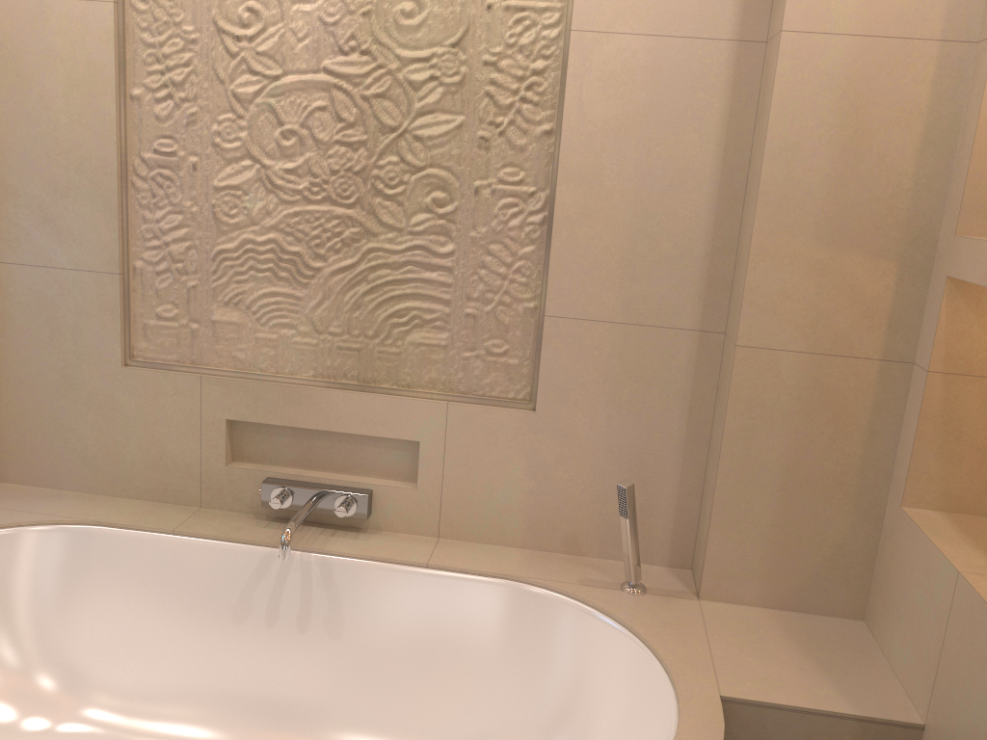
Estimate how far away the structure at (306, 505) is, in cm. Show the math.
Edges: (261, 501), (371, 501)
True size: about 26.9 cm
Size in pixels = 371 - 261 = 110 px
Focal length: about 850 px
Depth = focal length * true size / size in pixels = 850 * 26.9 / 110 = 207.9 cm
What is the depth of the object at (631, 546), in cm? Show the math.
Edges: (629, 483), (633, 593)
True size: about 25.1 cm
Size in pixels = sqrt((633 - 629)^2 + (593 - 483)^2) = 110 px
Depth = focal length * true size / size in pixels = 850 * 25.1 / 110 = 194.0 cm
